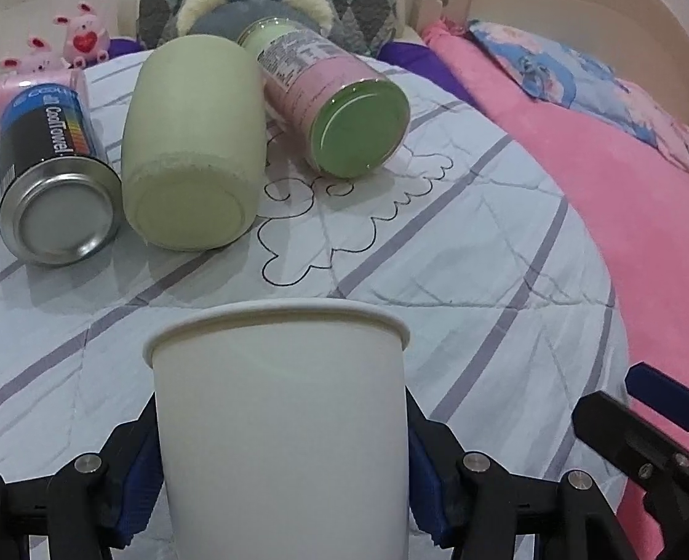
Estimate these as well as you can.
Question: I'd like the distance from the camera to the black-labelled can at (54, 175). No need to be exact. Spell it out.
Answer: one hundred seventeen millimetres

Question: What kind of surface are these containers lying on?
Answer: They are on a white quilted cloth with grey stripes and a curved edge.

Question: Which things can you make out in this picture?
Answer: There is a white cup, a can with a black and blue label, a pale green container, a pink and green container, small pink bunny figures, a blue patterned pillow and pink bedding.

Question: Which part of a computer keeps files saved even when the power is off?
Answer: The storage drive

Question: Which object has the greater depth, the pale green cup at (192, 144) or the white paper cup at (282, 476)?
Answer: the pale green cup

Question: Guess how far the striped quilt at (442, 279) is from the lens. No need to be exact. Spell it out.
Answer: one hundred eighty-two millimetres

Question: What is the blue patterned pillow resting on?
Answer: The pink bedding

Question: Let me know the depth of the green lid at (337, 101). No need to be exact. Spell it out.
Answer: one hundred seventy-one millimetres

